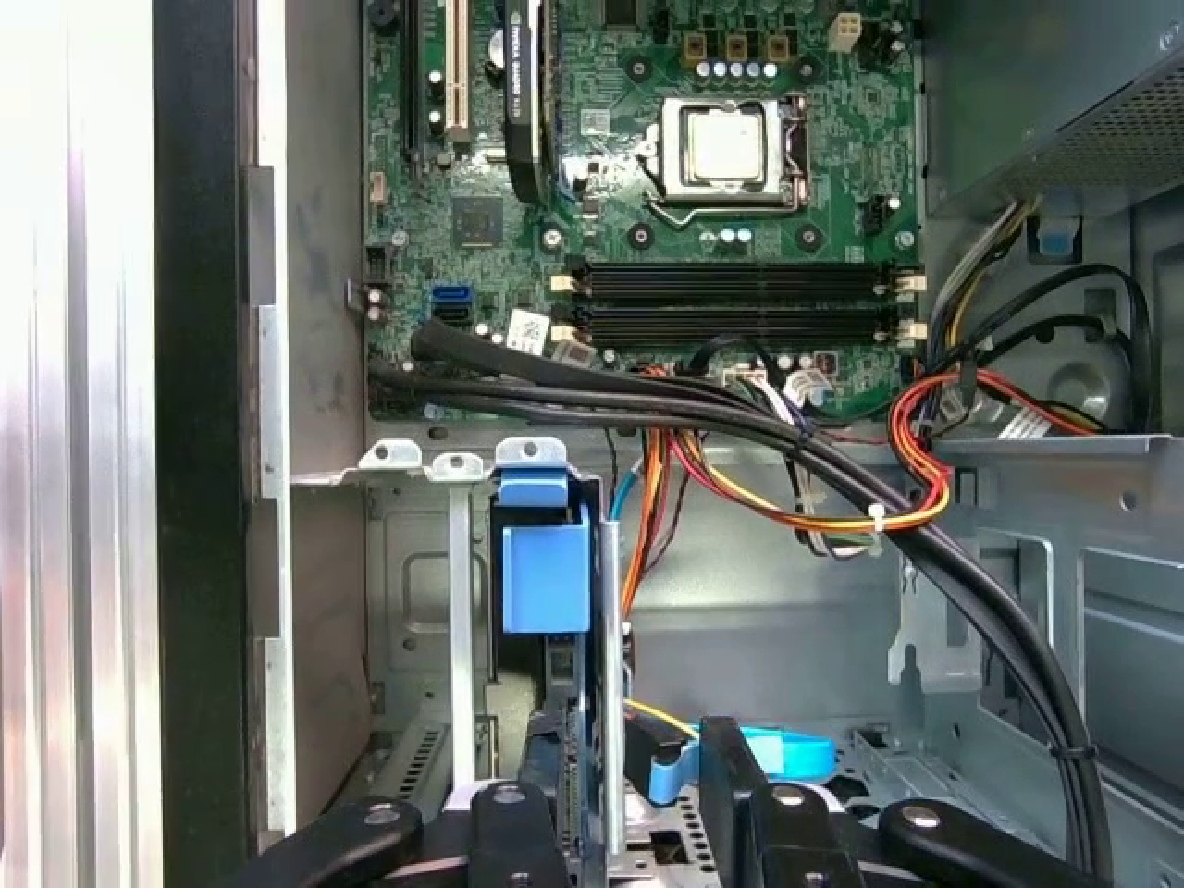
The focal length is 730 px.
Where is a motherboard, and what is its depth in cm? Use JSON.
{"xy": [483, 222], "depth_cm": 31.8}
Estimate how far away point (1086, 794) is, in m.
0.202
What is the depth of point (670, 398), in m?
0.255
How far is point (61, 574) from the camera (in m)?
0.328
